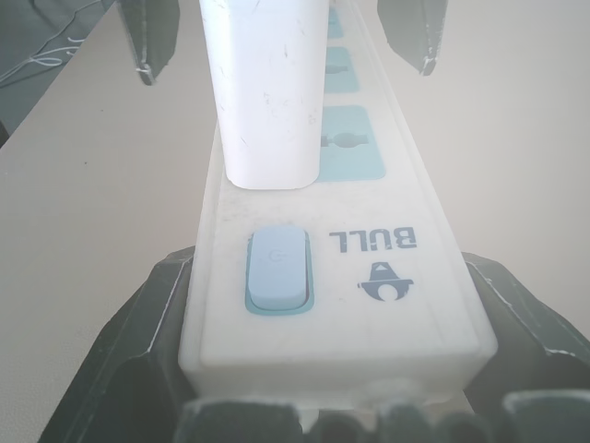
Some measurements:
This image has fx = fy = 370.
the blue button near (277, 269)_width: 1.2 cm.
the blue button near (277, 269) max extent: 1.7 cm.
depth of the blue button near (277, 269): 6.9 cm.
